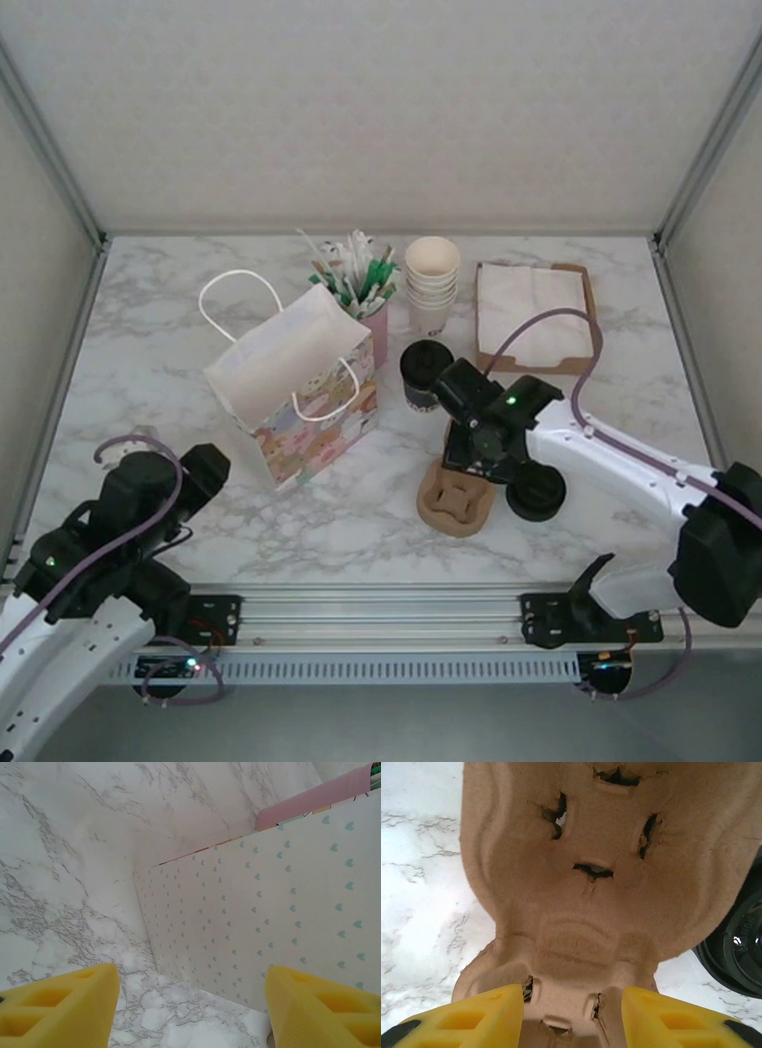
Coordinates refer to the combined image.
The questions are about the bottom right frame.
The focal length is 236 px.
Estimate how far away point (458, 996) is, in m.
0.11
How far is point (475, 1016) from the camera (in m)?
0.07
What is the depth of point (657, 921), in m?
0.10
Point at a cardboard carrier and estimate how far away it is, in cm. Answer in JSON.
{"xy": [583, 880], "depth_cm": 11.8}
